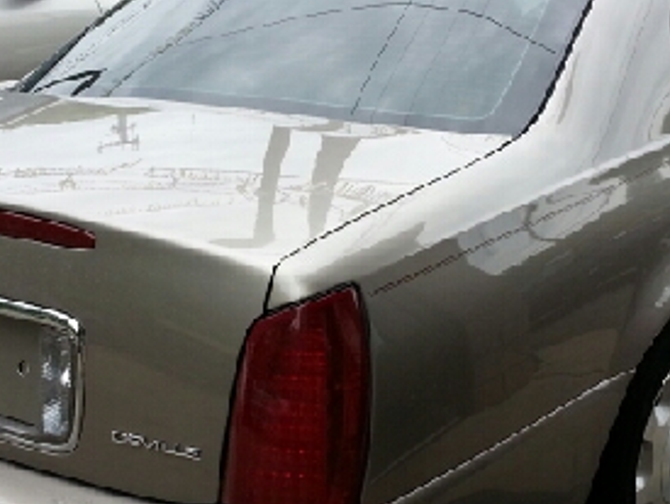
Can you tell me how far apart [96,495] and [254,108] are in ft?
3.29

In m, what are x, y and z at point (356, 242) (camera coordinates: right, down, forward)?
(0.04, -0.02, 2.14)

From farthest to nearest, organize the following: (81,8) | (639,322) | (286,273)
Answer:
(81,8)
(639,322)
(286,273)

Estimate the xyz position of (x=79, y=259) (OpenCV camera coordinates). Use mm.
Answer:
(-426, 12, 2201)

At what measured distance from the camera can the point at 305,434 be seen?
2.06 metres

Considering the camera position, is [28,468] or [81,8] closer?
[28,468]

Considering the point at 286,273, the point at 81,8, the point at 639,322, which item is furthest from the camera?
the point at 81,8

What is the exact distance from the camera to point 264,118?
2801 millimetres

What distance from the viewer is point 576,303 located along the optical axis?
2.50 metres

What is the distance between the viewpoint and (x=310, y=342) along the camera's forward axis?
2.05m

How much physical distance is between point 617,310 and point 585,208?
0.71 feet

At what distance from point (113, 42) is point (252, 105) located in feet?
2.35

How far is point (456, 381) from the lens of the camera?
2227mm

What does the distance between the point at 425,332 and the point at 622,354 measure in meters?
0.63

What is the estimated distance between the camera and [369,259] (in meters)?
2.13

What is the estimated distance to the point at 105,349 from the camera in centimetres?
218

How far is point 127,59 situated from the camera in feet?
10.8

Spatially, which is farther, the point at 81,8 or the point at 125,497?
the point at 81,8

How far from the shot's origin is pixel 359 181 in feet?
7.76

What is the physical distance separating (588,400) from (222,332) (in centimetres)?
83

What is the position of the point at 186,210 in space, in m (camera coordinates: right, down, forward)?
(-0.25, -0.07, 2.24)

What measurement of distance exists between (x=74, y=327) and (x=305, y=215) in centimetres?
43

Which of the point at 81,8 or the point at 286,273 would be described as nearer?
the point at 286,273
